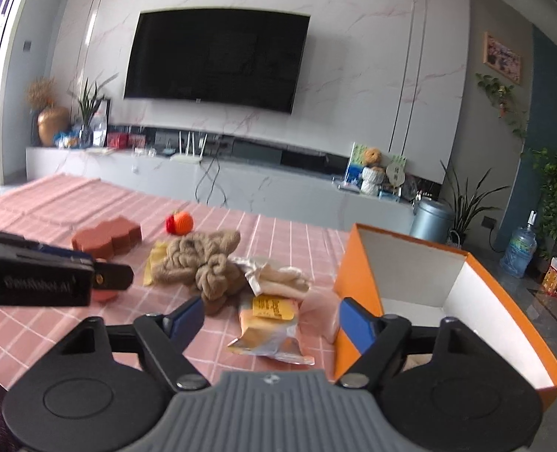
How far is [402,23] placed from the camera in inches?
55.26

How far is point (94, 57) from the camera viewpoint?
5.249 feet

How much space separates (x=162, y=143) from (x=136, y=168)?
0.301m

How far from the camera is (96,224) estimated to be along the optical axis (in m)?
0.476

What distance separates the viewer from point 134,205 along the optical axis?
601 millimetres

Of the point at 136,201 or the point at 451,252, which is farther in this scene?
the point at 136,201

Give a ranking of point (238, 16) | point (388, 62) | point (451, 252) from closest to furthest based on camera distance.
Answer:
point (451, 252), point (238, 16), point (388, 62)

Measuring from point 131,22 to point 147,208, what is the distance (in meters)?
1.973

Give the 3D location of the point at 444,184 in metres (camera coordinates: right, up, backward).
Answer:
(1.222, 0.314, -1.783)

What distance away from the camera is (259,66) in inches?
60.03

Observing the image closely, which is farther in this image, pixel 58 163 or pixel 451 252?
pixel 58 163

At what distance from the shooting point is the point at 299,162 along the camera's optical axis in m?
1.838

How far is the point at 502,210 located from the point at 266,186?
197.4 cm

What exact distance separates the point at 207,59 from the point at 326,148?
3.226ft

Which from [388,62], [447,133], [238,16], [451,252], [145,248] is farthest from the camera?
[447,133]

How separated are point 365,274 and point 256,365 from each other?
0.146 m

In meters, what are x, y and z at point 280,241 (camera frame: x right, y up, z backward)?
(0.004, -0.030, -0.563)

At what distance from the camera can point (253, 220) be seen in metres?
0.636

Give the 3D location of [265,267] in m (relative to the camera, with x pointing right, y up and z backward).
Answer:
(-0.015, -0.049, -0.327)

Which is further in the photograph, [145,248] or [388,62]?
[388,62]

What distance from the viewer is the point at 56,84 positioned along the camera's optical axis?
1.677 metres

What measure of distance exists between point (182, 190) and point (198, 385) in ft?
5.731

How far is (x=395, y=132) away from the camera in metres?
1.698
